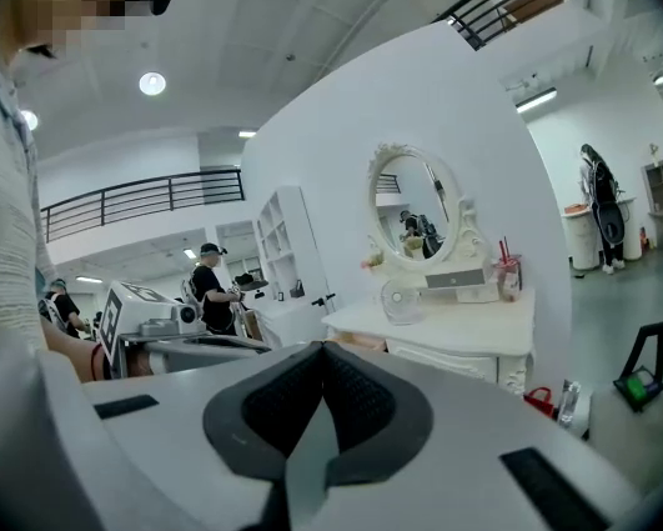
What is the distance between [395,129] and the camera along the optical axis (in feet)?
2.82

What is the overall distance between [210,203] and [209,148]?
164.1 centimetres

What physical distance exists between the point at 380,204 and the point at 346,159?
1.392ft

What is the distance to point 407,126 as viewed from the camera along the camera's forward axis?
0.80 metres

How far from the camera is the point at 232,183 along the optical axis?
370.9 centimetres

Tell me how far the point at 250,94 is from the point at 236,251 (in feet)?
13.37

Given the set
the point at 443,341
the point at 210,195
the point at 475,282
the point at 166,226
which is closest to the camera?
the point at 443,341

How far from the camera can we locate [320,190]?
1554 millimetres

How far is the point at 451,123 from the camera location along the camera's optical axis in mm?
635

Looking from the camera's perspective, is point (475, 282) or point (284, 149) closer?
point (475, 282)

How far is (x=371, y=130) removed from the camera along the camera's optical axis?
0.98 m

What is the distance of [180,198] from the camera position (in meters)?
3.10

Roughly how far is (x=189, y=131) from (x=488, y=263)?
231.90 inches

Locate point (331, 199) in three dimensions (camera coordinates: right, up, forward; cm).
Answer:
(0.3, 53.1, 145.7)

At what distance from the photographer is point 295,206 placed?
175.9cm

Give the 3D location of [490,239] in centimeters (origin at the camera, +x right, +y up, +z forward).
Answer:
(67.8, 10.0, 67.3)

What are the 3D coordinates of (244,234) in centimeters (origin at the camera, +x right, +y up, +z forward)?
(-203.7, 71.1, 409.9)

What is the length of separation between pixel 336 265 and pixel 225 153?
4396mm

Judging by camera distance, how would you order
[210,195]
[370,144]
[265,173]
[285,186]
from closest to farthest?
[370,144] < [285,186] < [265,173] < [210,195]

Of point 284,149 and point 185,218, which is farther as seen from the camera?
point 185,218

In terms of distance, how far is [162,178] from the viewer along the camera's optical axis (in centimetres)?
291.1

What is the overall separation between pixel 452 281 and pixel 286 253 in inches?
59.11

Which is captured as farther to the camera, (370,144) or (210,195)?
(210,195)
